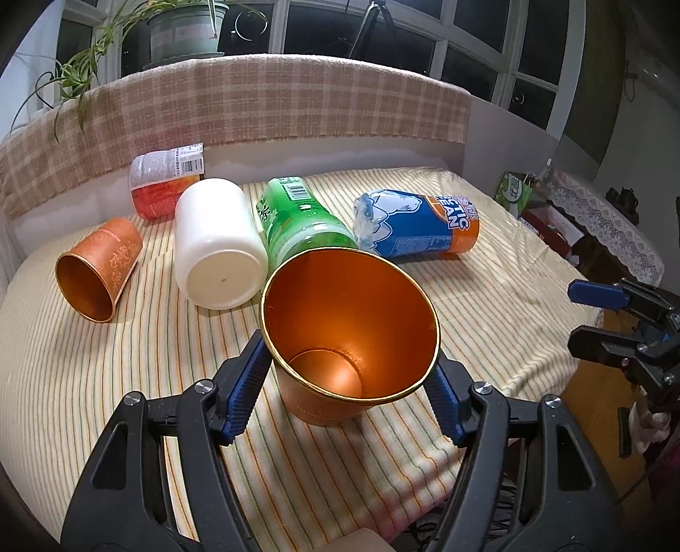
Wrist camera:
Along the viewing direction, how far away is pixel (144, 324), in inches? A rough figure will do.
7 inches.

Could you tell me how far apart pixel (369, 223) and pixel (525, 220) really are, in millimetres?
644 millimetres.

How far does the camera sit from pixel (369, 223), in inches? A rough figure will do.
9 inches.

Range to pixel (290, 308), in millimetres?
125 millimetres.

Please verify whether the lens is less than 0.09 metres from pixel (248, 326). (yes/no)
No.

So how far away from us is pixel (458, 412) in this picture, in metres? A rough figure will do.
0.07 metres.

